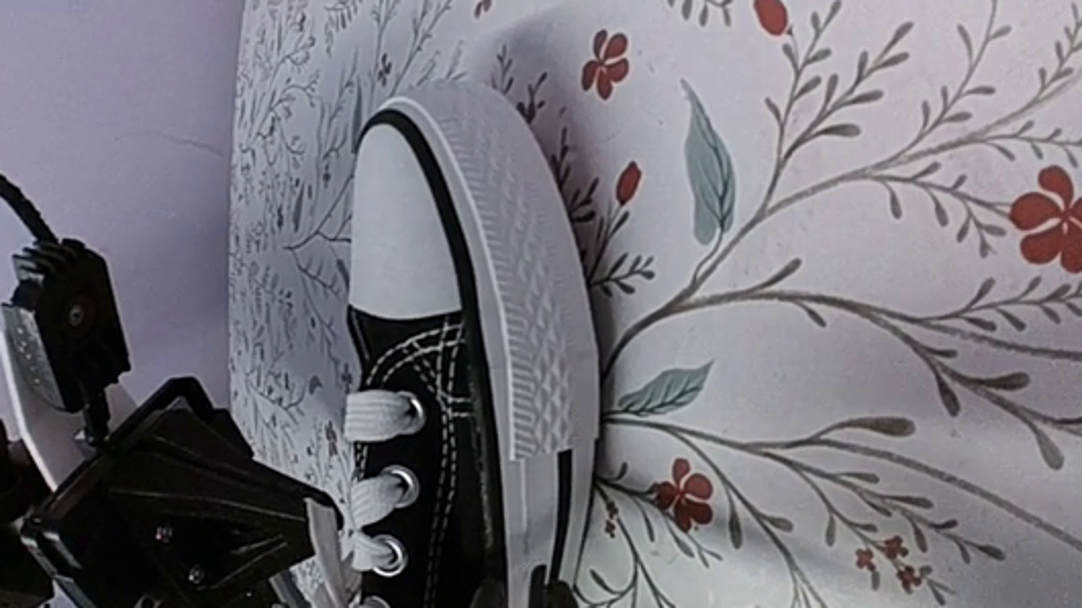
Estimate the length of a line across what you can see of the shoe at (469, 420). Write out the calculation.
Actual size ≈ 5.4 cm
Endpoints: (347, 405), (594, 437)
Apparent size = √((594 - 347)² + (437 - 405)²) = 249 px
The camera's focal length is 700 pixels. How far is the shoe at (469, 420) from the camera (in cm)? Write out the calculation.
Depth = focal length × actual size / apparent size = 700 × 5.4 / 249 = 15.2 cm
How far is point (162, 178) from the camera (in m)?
0.662
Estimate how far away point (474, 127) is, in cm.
14.9
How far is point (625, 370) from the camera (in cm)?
14.8
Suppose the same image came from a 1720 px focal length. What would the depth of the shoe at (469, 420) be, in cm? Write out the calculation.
Depth = focal length × actual size / apparent size = 1720 × 5.4 / 249 = 37.3 cm
